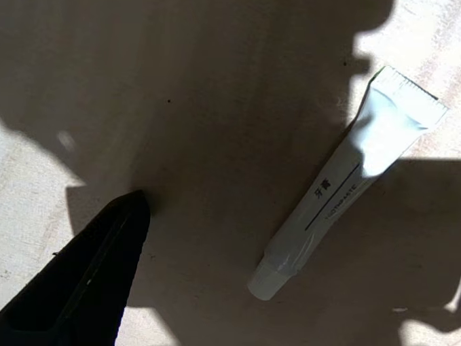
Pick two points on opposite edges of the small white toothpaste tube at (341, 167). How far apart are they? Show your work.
True size ≈ 5.9 cm
Edge pixels: (265, 248), (418, 86)
Apparent size = sqrt((418 - 265)^2 + (248 - 86)^2) = 223 px
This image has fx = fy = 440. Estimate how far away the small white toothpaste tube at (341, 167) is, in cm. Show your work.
Distance from the camera = focal length * true size / apparent size = 440 * 5.9 / 223 = 11.6 cm
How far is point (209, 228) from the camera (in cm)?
12.6
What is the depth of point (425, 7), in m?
0.095
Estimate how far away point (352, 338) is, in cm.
15.1
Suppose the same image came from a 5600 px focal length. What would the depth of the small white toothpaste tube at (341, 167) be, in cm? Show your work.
Distance from the camera = focal length * true size / apparent size = 5600 * 5.9 / 223 = 148.2 cm
